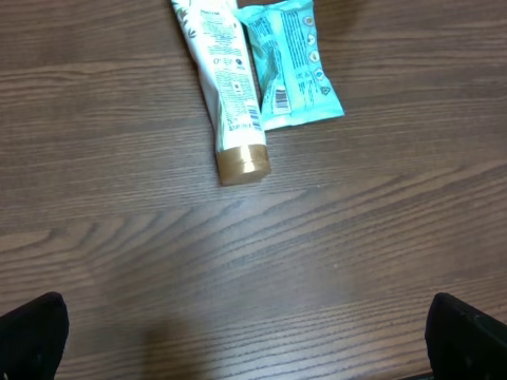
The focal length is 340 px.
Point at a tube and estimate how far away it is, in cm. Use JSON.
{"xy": [210, 24], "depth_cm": 33.0}
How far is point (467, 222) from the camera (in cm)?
37.3
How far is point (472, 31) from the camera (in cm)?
39.5
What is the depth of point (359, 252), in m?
0.357
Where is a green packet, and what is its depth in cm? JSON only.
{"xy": [301, 101], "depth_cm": 33.9}
